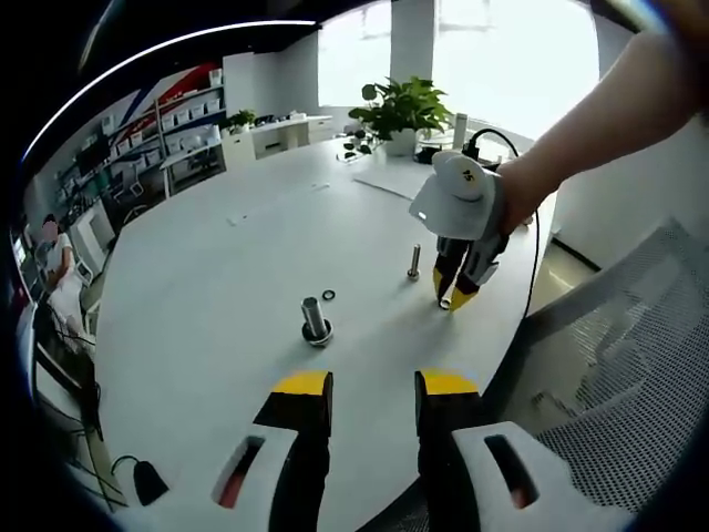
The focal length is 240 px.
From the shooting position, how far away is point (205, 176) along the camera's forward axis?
314.7cm

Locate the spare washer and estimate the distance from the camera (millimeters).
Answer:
(329, 295), 333 millimeters

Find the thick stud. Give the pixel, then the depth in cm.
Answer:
(317, 319), 24.5 cm

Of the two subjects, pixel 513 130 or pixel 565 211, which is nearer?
pixel 565 211

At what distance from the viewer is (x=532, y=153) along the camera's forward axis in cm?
17.5

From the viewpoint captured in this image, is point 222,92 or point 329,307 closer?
point 329,307

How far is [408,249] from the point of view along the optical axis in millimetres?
413

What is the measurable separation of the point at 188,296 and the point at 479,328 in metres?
0.469

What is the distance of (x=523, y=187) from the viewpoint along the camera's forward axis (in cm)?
18.5

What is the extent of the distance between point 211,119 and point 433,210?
579.3 centimetres

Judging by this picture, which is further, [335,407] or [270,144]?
[270,144]

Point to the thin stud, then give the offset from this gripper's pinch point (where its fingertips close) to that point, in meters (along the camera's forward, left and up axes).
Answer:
(414,262), offset (0.208, -0.068, 0.061)

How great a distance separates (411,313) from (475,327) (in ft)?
0.301

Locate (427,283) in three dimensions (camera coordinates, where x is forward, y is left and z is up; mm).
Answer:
(351, -88, -21)

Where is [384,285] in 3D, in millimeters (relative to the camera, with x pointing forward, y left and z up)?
(347, -23, -24)

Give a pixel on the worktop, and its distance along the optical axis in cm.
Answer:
(222, 277), 35.8 cm

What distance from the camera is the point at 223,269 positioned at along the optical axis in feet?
1.223

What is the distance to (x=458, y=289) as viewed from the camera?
27.2 cm

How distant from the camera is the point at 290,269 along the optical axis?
37.3 centimetres

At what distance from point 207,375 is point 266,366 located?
0.286ft

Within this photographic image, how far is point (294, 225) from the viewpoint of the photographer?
0.480 meters
